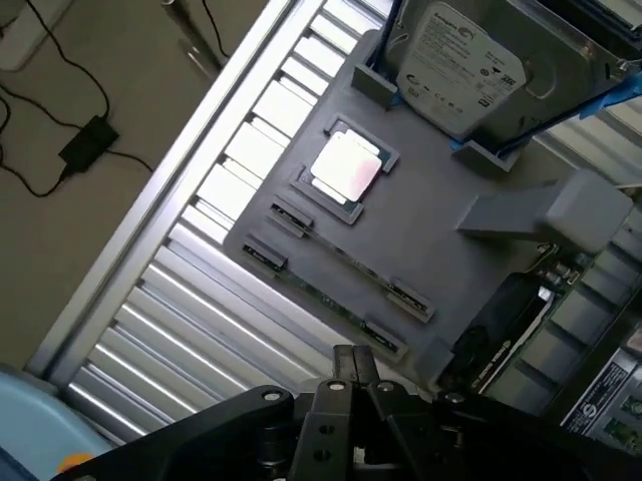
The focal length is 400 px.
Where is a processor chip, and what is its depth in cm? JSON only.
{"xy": [346, 165], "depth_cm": 29.0}
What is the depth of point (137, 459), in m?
0.077
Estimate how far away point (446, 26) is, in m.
0.191
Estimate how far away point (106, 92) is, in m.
1.165
